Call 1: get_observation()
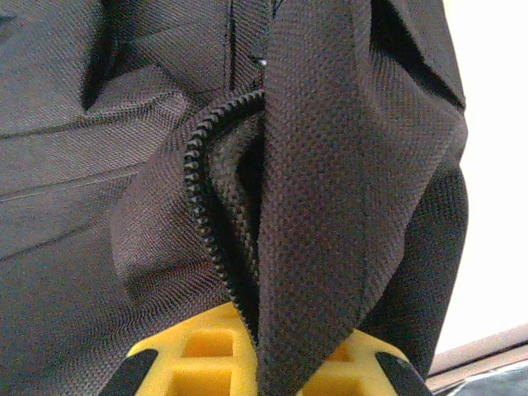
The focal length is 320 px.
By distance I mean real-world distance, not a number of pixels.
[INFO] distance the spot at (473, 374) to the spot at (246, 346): 19.1 centimetres
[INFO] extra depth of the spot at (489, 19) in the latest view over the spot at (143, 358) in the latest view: 10.3 centimetres
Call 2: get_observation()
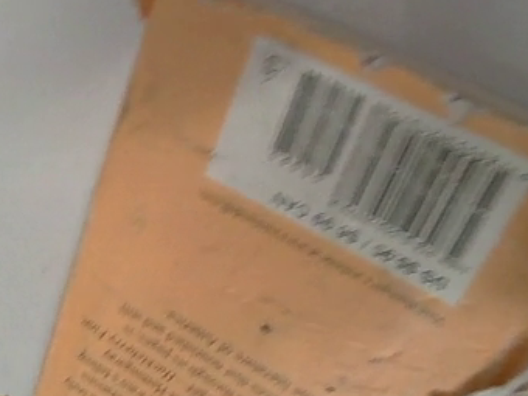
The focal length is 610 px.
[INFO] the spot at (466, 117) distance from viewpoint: 10.7 centimetres
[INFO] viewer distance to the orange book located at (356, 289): 12.3 centimetres
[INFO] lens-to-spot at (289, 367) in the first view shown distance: 5.5 centimetres
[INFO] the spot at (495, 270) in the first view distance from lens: 17.6 centimetres
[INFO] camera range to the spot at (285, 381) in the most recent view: 13.4 centimetres
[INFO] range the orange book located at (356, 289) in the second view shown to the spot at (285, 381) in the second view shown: 2.8 centimetres
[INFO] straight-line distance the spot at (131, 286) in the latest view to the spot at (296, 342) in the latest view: 4.1 centimetres
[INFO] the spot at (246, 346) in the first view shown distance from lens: 6.5 centimetres
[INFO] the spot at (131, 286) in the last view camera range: 14.3 centimetres
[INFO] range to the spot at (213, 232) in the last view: 13.2 centimetres
